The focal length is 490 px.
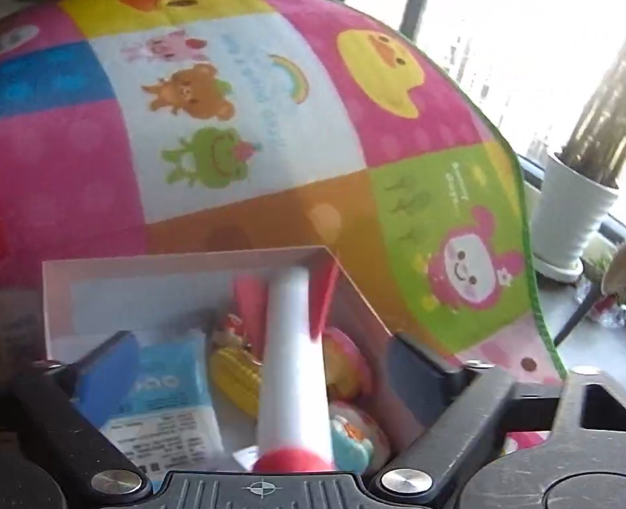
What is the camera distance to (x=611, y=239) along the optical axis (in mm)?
1799

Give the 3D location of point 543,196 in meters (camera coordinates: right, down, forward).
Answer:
(0.859, -0.200, 1.672)

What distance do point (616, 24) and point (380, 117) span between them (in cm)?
179.0

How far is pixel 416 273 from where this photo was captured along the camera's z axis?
45.6 centimetres

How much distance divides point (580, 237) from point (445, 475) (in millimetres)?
1825

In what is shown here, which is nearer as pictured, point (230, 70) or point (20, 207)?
point (20, 207)

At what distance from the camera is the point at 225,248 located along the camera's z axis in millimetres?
367

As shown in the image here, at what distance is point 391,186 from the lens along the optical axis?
0.447 metres

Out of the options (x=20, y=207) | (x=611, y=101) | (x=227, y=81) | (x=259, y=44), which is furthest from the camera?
(x=611, y=101)

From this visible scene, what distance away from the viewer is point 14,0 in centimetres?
64.0

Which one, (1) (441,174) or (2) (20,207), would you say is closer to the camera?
(2) (20,207)

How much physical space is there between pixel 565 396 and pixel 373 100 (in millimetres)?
413

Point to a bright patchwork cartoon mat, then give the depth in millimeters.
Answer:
(194, 128), 348 millimeters

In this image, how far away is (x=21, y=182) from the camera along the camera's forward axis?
28.2 centimetres

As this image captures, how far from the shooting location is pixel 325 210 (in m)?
0.412

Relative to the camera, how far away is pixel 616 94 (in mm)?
1442

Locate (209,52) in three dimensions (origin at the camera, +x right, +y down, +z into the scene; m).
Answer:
(-0.086, -0.171, 0.386)

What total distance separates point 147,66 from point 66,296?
0.193 m
